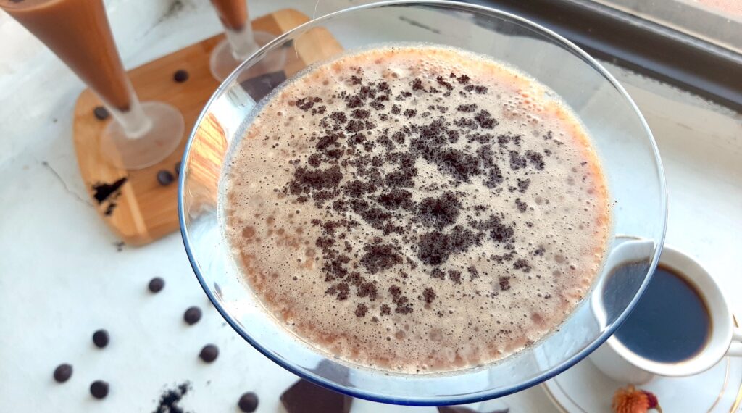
> So how long's the glass base @ [147, 141]?
5.8 cm
> How much jaw opening does the black espresso coffee @ [667, 320] require?
4.8 cm
> What distance is the wooden cutting board @ [190, 96] from the camera at?
67.5 cm
> Tell me how far into the scene the orange dried flower @ [634, 401] sits, measured from the camera.
52.4 cm
> Distance of the black espresso coffee @ [667, 320] relative to the wooden cutting board @ [190, 96]?
34.8 cm
